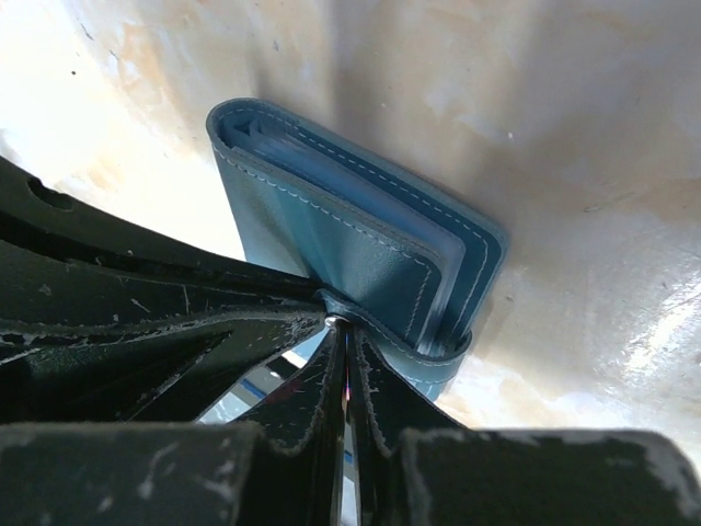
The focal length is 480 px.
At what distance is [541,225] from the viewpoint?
96 millimetres

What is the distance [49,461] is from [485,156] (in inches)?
3.32

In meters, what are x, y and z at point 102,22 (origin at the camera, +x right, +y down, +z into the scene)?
(-0.076, -0.073, 0.145)

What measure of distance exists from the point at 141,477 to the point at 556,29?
0.076 meters

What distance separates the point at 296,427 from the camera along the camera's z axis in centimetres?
7.2

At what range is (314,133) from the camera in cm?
11.5

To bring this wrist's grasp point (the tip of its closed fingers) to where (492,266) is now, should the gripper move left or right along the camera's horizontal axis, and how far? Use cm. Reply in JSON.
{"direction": "right", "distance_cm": 3.2}

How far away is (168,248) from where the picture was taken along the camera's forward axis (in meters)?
0.112

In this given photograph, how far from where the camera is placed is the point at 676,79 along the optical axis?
64 mm

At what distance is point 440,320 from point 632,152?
0.063 m

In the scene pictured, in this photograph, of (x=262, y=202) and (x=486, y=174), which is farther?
(x=262, y=202)

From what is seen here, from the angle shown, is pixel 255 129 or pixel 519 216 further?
pixel 255 129

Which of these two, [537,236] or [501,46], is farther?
[537,236]

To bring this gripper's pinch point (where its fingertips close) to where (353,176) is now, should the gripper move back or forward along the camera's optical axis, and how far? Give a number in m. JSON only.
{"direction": "back", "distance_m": 0.035}

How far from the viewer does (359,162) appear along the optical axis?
112mm

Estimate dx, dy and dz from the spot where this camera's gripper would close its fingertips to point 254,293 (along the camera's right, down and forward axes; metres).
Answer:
(-0.025, -0.014, -0.025)

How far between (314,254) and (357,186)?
0.026 meters

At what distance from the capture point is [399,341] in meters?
0.133

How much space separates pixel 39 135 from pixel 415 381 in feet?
0.840

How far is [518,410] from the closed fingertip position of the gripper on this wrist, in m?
0.063

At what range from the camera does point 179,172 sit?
18.8cm

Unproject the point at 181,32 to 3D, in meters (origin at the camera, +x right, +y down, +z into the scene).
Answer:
(-0.044, -0.060, 0.125)

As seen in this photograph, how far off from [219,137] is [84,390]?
0.066 m

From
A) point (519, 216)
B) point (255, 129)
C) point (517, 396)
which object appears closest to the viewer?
point (519, 216)

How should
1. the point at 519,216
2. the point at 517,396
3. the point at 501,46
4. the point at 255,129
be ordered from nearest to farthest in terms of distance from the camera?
1. the point at 501,46
2. the point at 519,216
3. the point at 255,129
4. the point at 517,396

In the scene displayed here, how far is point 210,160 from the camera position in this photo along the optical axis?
16.4cm

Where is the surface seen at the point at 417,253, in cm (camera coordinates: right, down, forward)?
(1.5, -0.2, 10.2)
